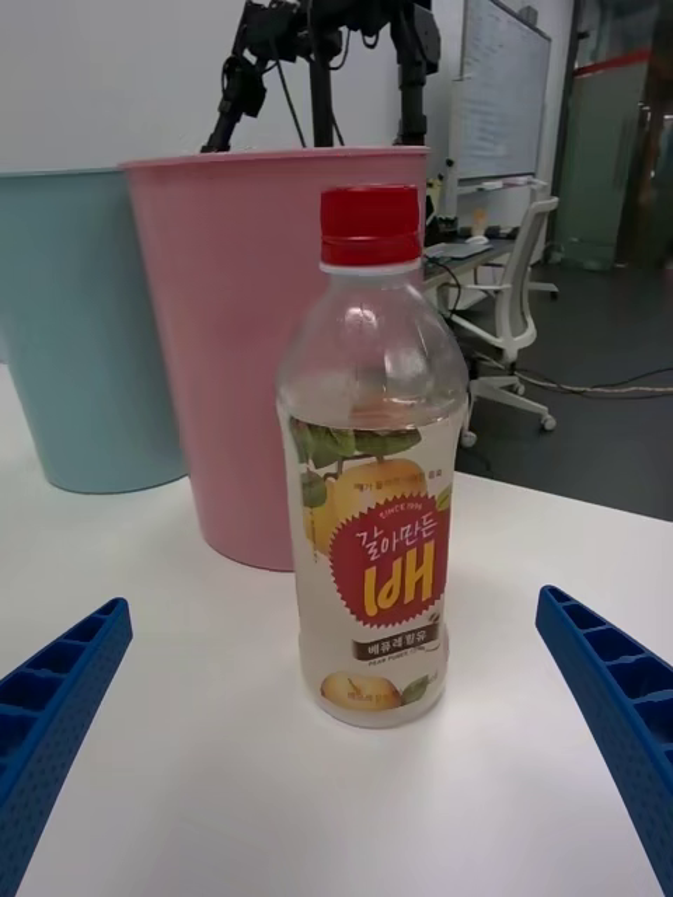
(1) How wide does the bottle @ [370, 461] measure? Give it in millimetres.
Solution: 59 mm
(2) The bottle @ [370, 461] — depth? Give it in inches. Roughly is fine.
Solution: 7 in
